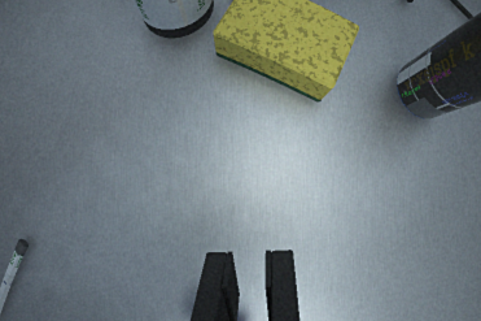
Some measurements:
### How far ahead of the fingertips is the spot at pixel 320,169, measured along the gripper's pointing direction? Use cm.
13.0

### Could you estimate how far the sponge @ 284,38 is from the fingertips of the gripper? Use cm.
15.5

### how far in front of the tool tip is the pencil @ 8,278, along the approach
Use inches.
2.0

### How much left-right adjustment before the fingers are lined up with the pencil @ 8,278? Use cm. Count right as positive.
-22.6

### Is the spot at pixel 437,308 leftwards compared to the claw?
No

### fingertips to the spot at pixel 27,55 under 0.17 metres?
No

